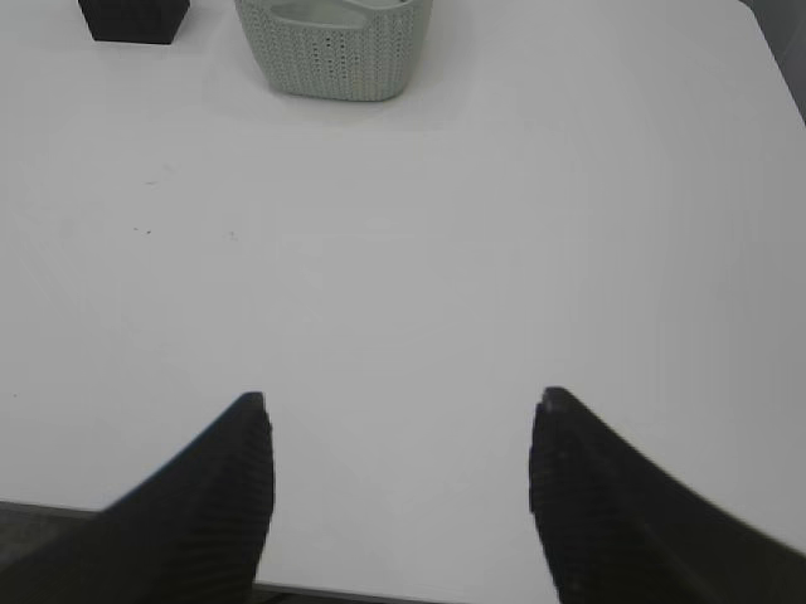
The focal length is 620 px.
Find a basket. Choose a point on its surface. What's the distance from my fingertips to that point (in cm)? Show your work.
Where the fingertips would meet: pixel (399, 408), depth ≈ 12.1 cm
Basket: pixel (334, 50), depth ≈ 47.2 cm
Forward = object depth - fingertip depth = 47.2 - 12.1 = 35.1 cm
Right of the fingertips ≈ -5.3 cm
Down from the fingertips ≈ -19.9 cm
Total distance = sqrt(forward^2 + right^2 + down^2) = sqrt(35.1^2 + (-5.3)^2 + (-19.9)^2) = 40.7 cm
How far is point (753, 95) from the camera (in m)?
0.539
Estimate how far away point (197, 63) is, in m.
0.551
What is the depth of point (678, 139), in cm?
50.2
